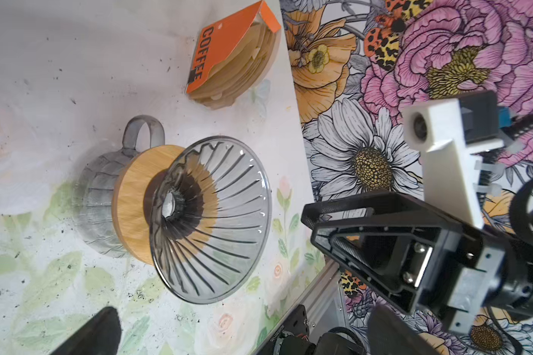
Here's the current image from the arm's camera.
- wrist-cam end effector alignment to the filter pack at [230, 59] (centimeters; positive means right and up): (-1.7, 6.4)
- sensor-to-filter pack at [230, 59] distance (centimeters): 35.1
